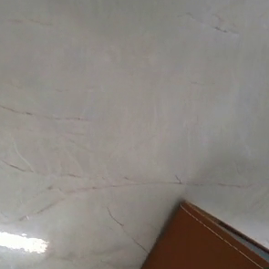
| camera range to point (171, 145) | 18.8 centimeters |
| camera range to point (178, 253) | 18.9 centimeters |
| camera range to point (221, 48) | 18.7 centimeters |
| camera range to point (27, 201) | 15.0 centimeters |
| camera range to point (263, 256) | 16.4 centimeters |
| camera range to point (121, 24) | 15.1 centimeters |
